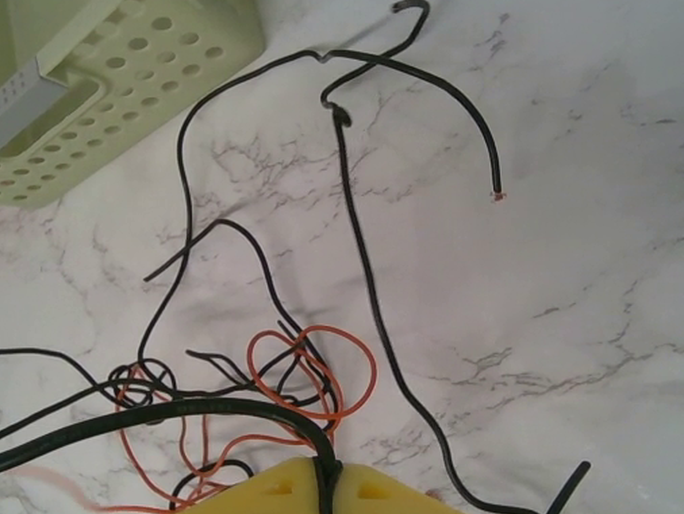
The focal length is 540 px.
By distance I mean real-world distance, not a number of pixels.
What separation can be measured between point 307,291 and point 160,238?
99mm

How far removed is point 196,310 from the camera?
0.266m

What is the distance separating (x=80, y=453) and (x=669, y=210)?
31.5cm

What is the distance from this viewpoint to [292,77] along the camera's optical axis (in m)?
0.249

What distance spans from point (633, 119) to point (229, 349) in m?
0.189

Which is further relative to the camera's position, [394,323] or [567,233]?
[394,323]

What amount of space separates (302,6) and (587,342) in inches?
7.45

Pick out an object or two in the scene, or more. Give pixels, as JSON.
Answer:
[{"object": "black strand", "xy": [229, 406]}]

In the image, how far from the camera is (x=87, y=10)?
19.1 cm

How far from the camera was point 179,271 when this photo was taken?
0.273 meters

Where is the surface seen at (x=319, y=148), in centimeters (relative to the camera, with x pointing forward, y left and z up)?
(23.8, 1.0, 4.8)

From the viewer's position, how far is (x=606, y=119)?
18.3 cm

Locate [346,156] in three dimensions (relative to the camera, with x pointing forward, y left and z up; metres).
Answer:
(0.231, -0.002, 0.043)

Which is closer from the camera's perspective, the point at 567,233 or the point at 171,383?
the point at 567,233

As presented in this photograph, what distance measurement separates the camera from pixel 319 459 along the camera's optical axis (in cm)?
8.8

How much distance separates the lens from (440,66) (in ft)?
0.703

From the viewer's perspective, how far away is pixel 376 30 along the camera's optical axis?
0.754 ft

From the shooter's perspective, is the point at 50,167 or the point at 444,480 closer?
the point at 444,480
